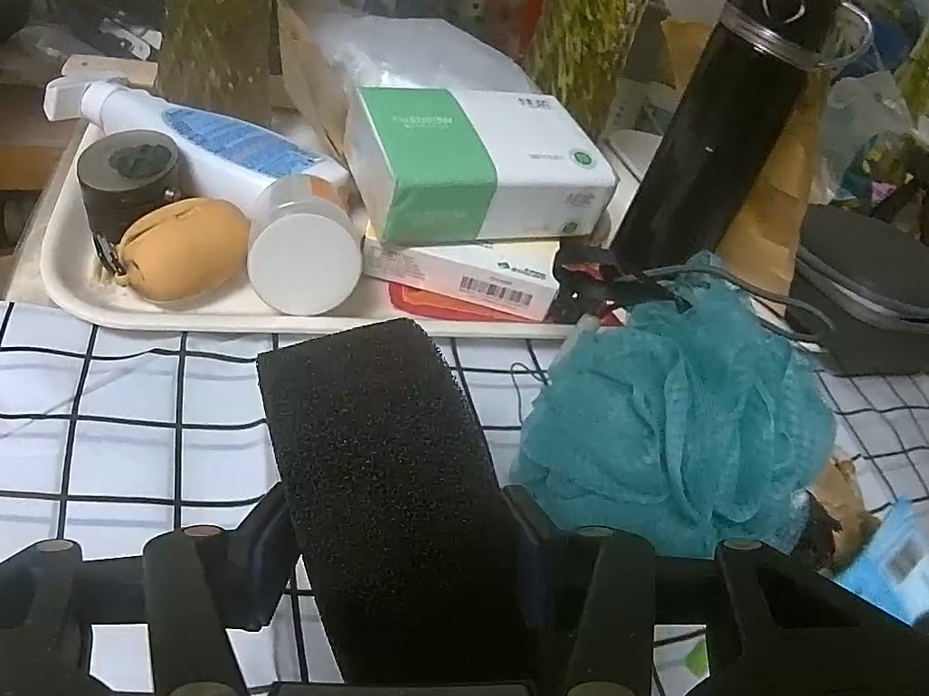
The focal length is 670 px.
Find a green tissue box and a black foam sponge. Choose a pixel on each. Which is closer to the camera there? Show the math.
Green tissue box: at (470, 168), depth ≈ 33.0 cm
Black foam sponge: at (371, 431), depth ≈ 13.8 cm
Comparison: 13.8 < 33.0
Answer: black foam sponge
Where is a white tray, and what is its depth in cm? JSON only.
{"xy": [63, 277], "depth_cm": 31.2}
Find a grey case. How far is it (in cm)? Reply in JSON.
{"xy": [886, 304], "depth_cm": 37.1}
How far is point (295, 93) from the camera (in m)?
0.377
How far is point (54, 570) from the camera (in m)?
0.082
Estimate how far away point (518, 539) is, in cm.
12.3
